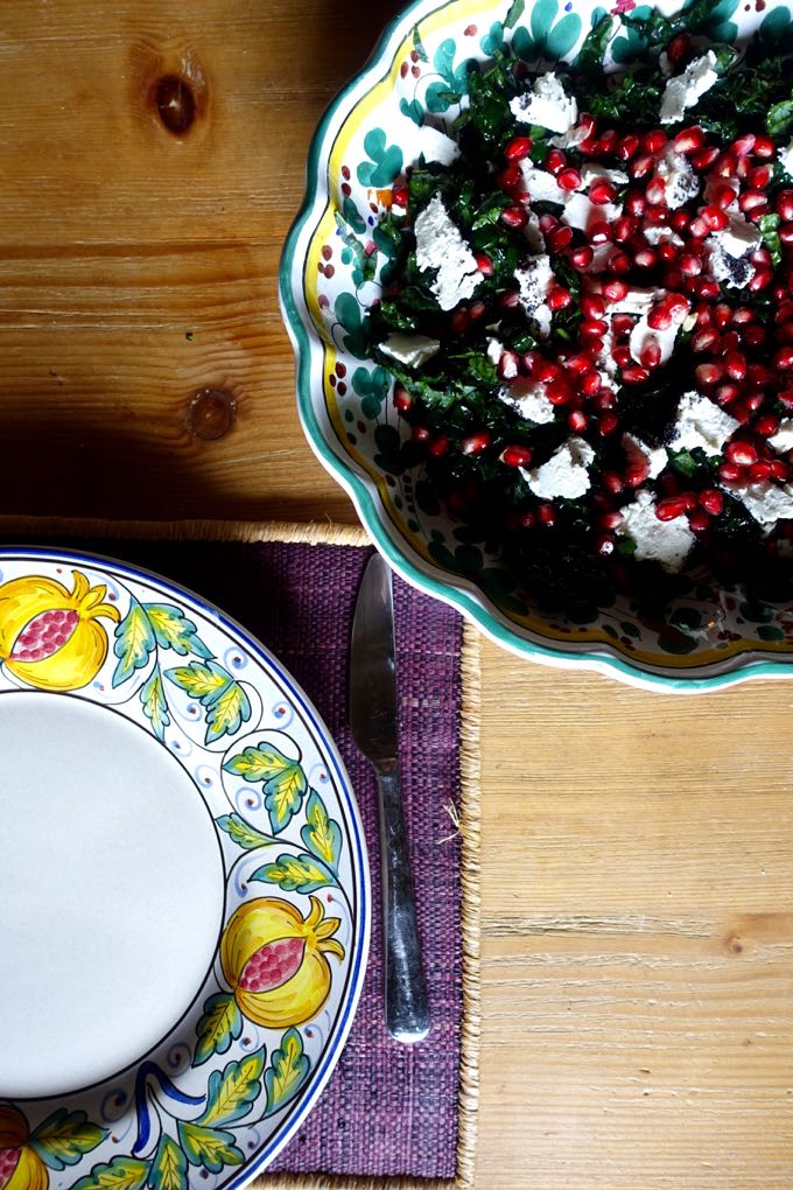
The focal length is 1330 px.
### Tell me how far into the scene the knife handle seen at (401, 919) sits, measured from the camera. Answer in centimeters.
about 58.9 cm

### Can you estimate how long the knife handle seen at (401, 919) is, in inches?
about 4.7 in

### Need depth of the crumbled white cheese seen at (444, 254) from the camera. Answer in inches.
about 20.9 in

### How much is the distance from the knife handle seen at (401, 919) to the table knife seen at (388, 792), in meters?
about 0.056 m

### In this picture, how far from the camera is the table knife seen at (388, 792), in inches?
about 23.2 in

